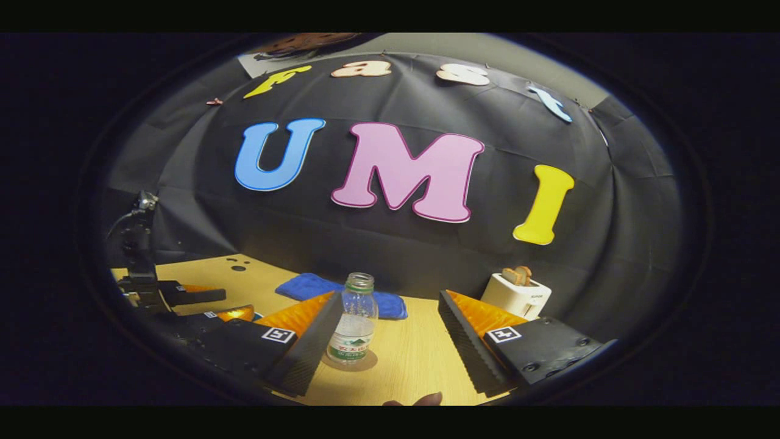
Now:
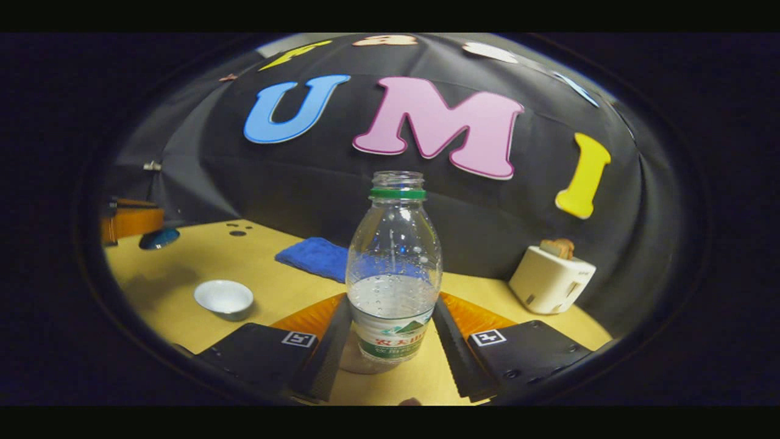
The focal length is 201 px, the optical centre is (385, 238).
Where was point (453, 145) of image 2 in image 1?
[416, 195]
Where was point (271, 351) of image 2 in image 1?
on the gripper
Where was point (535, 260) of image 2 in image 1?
[496, 286]
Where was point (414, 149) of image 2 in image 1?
[382, 202]
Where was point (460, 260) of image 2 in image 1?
[431, 288]
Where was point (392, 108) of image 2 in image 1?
[362, 161]
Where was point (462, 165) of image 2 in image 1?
[423, 214]
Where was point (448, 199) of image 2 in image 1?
[413, 242]
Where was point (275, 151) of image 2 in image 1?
[265, 198]
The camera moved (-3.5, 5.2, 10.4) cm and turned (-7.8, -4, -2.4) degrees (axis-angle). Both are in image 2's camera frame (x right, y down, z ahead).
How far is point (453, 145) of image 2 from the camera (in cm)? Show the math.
Match in image 1: (416, 195)
Lens distortion: too large to triangulate
Depth ~ 47.0 cm
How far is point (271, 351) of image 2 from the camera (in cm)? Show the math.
Match in image 1: it moves with the camera, so can't triangulate
Depth ~ 6.0 cm
